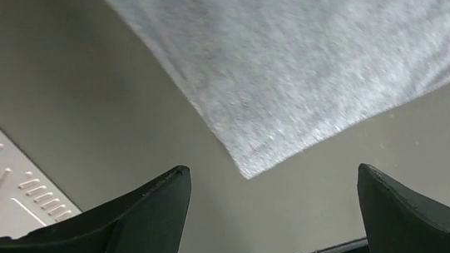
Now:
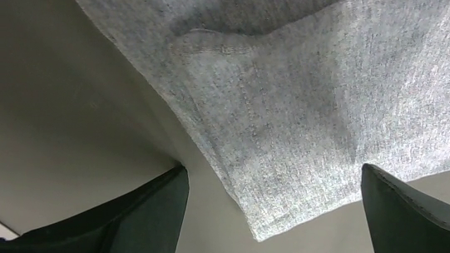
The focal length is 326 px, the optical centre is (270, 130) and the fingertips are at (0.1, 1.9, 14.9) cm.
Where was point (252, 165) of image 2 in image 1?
[216, 89]
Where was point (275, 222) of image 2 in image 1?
[254, 152]
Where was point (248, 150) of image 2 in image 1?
[208, 72]
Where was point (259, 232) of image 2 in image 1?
[242, 163]
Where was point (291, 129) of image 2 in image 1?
[241, 53]
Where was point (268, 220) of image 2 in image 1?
[246, 149]
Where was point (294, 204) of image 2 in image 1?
[267, 134]
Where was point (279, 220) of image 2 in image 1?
[257, 151]
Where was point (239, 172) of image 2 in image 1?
[206, 95]
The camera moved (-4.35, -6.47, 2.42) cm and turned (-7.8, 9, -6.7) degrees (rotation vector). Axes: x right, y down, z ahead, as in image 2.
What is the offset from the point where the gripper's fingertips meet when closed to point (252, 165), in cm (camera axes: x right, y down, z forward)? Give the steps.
Same point in image 1: (216, 89)
Lens distortion: small
Without the rotation = (216, 89) rotated by (7.8, -9, 6.7) degrees = (167, 31)
Disparity in y = 31 - 165 = -134 px
Pixels from centre = 31 - 130 = -99 px
Depth = (focal length · move down - pixels from centre · move ahead) / disparity = (326 · (-6.47) - (-99) · 2.42) / (-134) = (-2109.22 - (-239.58)) / (-134) = -1869.64 / (-134) = 14.0 cm
Right of the camera = (x - centre x) · depth / focal length = (252 - 270) · 14.0 / 326 = -0.8 cm
Down from the camera = (y - centre y) · depth / focal length = (165 - 130) · 14.0 / 326 = 1.5 cm
Offset = (right, down, depth) - fingertips = (-0.8, 1.5, 14.0) - (0.1, 1.9, 14.9) = (-0.9, -0.4, -0.9) cm
Would closing now pinch that exact spot? yes
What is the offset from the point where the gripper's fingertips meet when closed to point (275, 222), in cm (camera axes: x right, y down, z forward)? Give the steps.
Same point in image 1: (254, 152)
Lens distortion: small
Without the rotation = (254, 152) rotated by (7.8, -9, 6.7) degrees = (202, 102)
Disparity in y = 102 - 222 = -120 px
Pixels from centre = 102 - 130 = -28 px
Depth = (focal length · move down - pixels from centre · move ahead) / disparity = (326 · (-6.47) - (-28) · 2.42) / (-120) = (-2109.22 - (-67.76)) / (-120) = -2041.46 / (-120) = 17.0 cm
Right of the camera = (x - centre x) · depth / focal length = (275 - 270) · 17.0 / 326 = 0.3 cm
Down from the camera = (y - centre y) · depth / focal length = (222 - 130) · 17.0 / 326 = 4.8 cm
Offset = (right, down, depth) - fingertips = (0.3, 4.8, 17.0) - (0.1, 1.9, 14.9) = (0.2, 2.9, 2.1) cm
Would closing now pinch that exact spot? no
